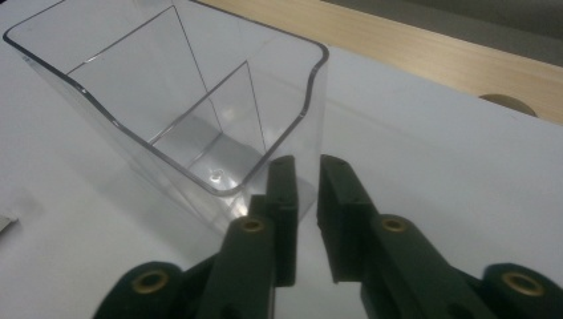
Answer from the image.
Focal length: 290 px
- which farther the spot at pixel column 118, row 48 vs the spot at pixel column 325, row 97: spot at pixel column 325, row 97
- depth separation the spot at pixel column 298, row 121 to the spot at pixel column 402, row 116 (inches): 4.9
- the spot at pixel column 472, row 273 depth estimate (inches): 5.9
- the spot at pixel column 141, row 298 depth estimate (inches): 2.0
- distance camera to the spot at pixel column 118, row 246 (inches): 6.8
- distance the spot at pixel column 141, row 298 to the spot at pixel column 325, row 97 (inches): 7.9
